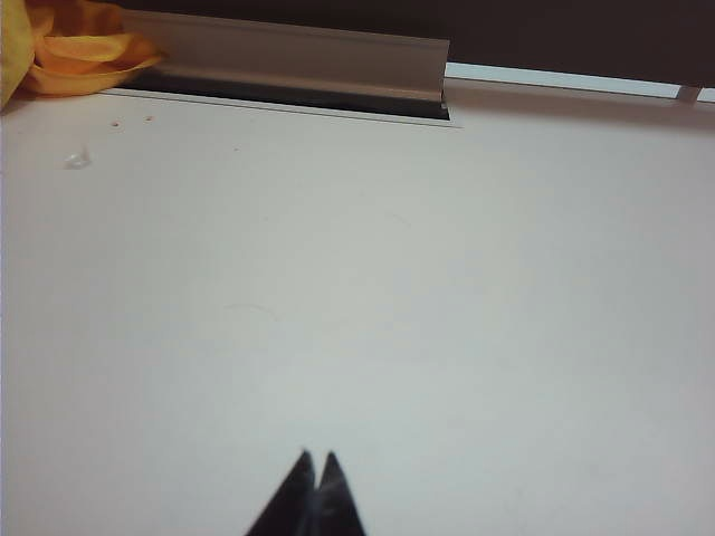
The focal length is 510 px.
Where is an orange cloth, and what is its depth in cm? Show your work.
Pixel: (85, 55)
Endpoints: (34, 48), (155, 48)
Size in pixels = 155 - 34 = 121 px
Actual size ~ 12.2 cm
Distance from the camera = focal length * actual size / size in pixels = 510 * 12.2 / 121 = 51.4 cm
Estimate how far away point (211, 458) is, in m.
0.216
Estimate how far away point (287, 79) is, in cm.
58.6
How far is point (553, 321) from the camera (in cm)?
30.1
